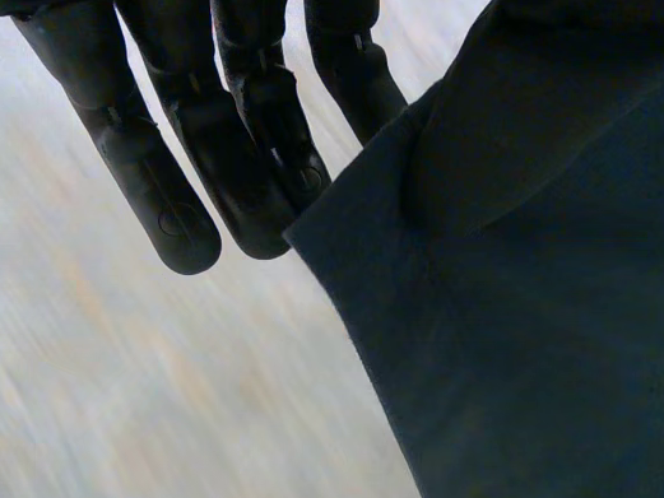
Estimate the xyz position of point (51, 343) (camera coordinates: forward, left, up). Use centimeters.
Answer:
(54.0, 30.9, -10.4)

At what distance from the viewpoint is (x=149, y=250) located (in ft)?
1.865

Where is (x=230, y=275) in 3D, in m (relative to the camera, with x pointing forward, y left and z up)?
(0.560, 0.115, -0.030)

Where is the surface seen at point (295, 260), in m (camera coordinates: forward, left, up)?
(0.564, 0.042, -0.013)

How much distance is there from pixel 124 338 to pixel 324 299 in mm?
224

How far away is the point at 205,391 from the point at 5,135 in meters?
0.407

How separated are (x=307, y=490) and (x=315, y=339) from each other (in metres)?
0.153

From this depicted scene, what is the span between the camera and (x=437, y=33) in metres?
0.647

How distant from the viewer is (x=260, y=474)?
1.644ft

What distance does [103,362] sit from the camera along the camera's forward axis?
1.751 feet

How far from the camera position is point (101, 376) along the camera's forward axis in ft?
1.738

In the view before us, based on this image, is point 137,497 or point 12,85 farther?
point 12,85

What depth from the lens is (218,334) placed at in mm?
542

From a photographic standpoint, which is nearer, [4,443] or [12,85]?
[4,443]

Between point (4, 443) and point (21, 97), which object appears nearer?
point (4, 443)

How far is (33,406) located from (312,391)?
0.300 m

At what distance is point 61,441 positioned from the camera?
51.1 centimetres

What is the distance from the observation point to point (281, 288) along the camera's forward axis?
555 millimetres

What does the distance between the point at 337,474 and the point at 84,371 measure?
0.292m

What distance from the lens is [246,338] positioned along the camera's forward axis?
54.0 centimetres

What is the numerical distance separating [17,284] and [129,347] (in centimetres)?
15.4
